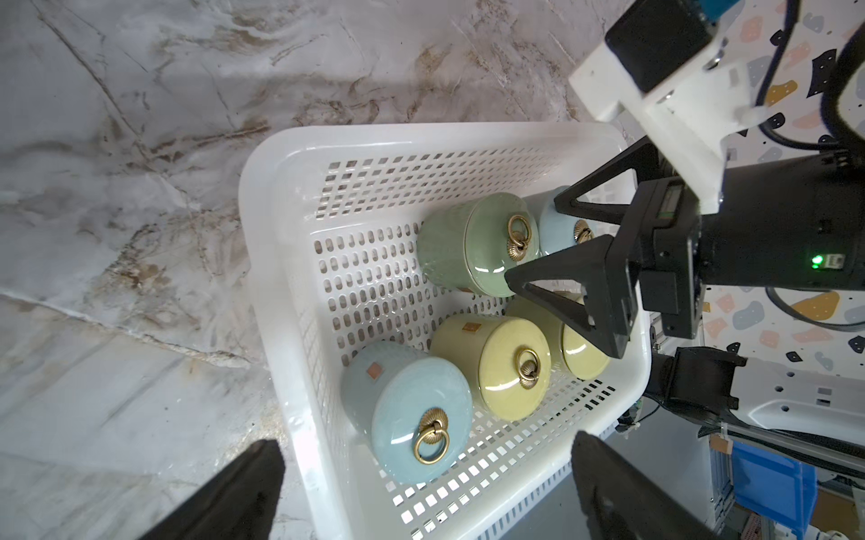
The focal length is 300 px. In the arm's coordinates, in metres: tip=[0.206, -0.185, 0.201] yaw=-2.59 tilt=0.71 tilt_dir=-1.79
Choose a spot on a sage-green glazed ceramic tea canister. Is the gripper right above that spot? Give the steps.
Sage-green glazed ceramic tea canister: at (479, 237)
Where the gripper would land: (324, 359)
Offset right in the picture ≈ 0.100 m
Offset up in the picture ≈ 0.083 m
Picture right, in the arm's axes = (cos(yaw), sin(yaw)) = (cos(-2.59), sin(-2.59)) = (-0.852, -0.524)
Picture up, in the arm's axes = (-sin(yaw), cos(yaw)) = (0.524, -0.852)
Move = offset right × picture right + offset up × picture up = 0.100 × (-0.852, -0.524) + 0.083 × (0.524, -0.852) = (-0.042, -0.123) m
Goal = tip + move = (0.206, -0.185) + (-0.042, -0.123) = (0.164, -0.308) m
Distance to move = √((-0.042)² + (-0.123)²) = 0.130 m
Lined up (within 0.02 m)? 0.130 ≥ 0.02, so no
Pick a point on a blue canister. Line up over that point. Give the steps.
Blue canister: at (407, 394)
Where the gripper would land: (324, 359)
Offset right in the picture ≈ 0.040 m
Offset up in the picture ≈ -0.017 m
Picture right, in the arm's axes = (cos(yaw), sin(yaw)) = (cos(-2.59), sin(-2.59)) = (-0.852, -0.524)
Picture up, in the arm's axes = (-sin(yaw), cos(yaw)) = (0.524, -0.852)
Move = offset right × picture right + offset up × picture up = 0.040 × (-0.852, -0.524) + (-0.017) × (0.524, -0.852) = (-0.043, -0.006) m
Goal = tip + move = (0.206, -0.185) + (-0.043, -0.006) = (0.163, -0.191) m
Distance to move = √((-0.043)² + (-0.006)²) = 0.043 m
Already lined up (within 0.02 m)? 0.043 ≥ 0.02, so no
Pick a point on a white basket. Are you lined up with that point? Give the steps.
White basket: at (340, 190)
Where the gripper would land: (324, 359)
Offset right in the picture ≈ 0.004 m
Offset up in the picture ≈ 0.107 m
Picture right, in the arm's axes = (cos(yaw), sin(yaw)) = (cos(-2.59), sin(-2.59)) = (-0.852, -0.524)
Picture up, in the arm's axes = (-sin(yaw), cos(yaw)) = (0.524, -0.852)
Move = offset right × picture right + offset up × picture up = 0.004 × (-0.852, -0.524) + 0.107 × (0.524, -0.852) = (0.053, -0.093) m
Goal = tip + move = (0.206, -0.185) + (0.053, -0.093) = (0.259, -0.278) m
Distance to move = √(0.053² + (-0.093)²) = 0.107 m
Lined up (within 0.02 m)? 0.107 ≥ 0.02, so no
